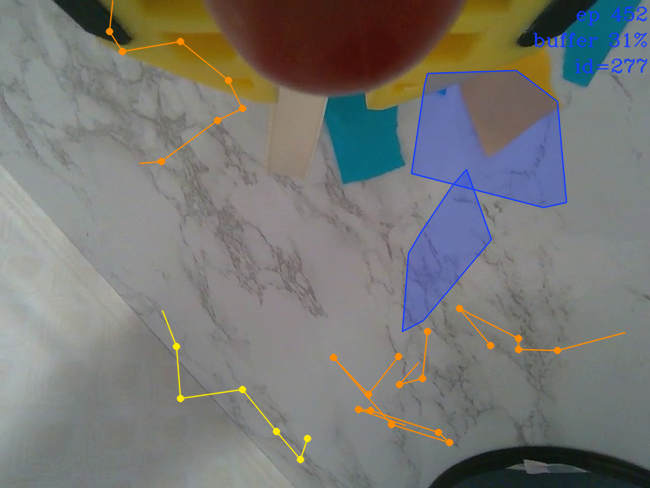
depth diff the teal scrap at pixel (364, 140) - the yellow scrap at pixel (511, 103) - 34 mm.
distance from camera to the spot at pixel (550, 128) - 223 mm.
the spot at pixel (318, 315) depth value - 321 mm.
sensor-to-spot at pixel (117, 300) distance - 384 mm.
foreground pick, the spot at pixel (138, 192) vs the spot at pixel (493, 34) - The spot at pixel (493, 34).
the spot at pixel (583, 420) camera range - 280 mm.
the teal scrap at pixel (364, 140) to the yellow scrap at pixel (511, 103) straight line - 88 mm.
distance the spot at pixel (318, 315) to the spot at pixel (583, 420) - 204 mm.
